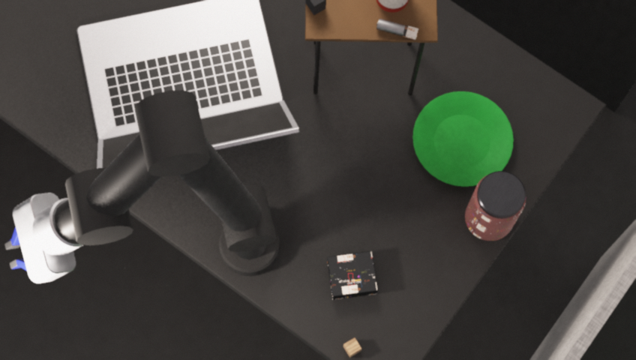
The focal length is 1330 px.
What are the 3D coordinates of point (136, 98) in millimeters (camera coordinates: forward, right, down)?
(2359, -322, -144)

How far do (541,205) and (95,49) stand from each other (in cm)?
119.5

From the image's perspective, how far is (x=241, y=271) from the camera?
2.252m

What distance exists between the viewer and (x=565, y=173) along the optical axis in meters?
3.119

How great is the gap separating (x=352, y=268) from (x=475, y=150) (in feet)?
1.027

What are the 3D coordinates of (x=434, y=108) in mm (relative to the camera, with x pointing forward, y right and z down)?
(2363, 206, -127)

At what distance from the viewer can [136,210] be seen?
2.312 metres

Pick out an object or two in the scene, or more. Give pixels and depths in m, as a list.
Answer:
- laptop [187, 59]: 2.383 m
- jar [495, 205]: 2.173 m

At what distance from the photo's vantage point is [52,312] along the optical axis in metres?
2.996

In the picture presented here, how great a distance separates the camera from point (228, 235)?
209.1 cm

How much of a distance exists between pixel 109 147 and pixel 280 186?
30.4 centimetres

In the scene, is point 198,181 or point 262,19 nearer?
point 198,181

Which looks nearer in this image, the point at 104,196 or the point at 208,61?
the point at 104,196

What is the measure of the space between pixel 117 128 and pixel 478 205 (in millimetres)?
648

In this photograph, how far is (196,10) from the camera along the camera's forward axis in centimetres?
241.3

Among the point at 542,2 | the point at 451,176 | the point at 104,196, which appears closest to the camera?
the point at 104,196

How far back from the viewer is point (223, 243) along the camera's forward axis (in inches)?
89.02

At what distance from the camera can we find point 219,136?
220.4 cm
